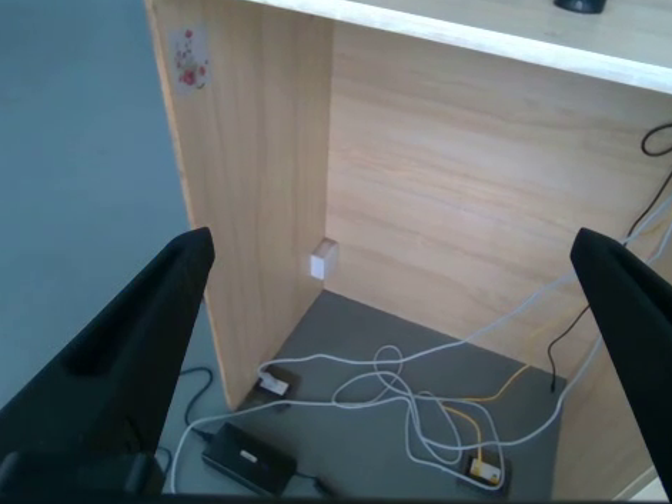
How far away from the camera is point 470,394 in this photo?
1163mm

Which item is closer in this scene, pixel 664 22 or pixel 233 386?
pixel 664 22

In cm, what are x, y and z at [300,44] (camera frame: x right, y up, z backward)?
(-6.1, 35.9, -82.7)

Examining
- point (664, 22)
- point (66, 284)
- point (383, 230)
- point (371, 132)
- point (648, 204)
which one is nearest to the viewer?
point (664, 22)

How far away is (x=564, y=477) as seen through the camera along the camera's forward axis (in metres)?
0.968

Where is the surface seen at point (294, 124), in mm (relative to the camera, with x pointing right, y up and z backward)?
(-79, 243, -911)

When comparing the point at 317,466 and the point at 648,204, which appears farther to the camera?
the point at 317,466

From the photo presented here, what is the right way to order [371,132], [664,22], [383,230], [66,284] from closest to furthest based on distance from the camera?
[664,22] < [371,132] < [383,230] < [66,284]

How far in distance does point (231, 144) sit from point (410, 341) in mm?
757

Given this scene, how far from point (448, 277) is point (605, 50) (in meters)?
0.843

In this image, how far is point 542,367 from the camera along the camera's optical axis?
1.206 metres

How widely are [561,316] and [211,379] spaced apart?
2.859ft

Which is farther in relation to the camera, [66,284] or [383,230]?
[66,284]

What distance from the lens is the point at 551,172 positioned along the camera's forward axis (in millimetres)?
908

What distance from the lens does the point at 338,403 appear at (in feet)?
3.808

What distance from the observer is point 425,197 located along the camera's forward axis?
41.78 inches

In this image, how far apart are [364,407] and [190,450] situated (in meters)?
0.413

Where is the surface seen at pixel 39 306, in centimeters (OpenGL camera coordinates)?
(-88.0, -16.2, -144.3)

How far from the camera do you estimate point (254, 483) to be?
3.265 feet

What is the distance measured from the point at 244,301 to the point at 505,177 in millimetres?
597

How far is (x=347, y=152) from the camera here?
107.2 cm

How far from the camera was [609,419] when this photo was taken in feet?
2.777

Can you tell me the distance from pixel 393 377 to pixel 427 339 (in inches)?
6.05
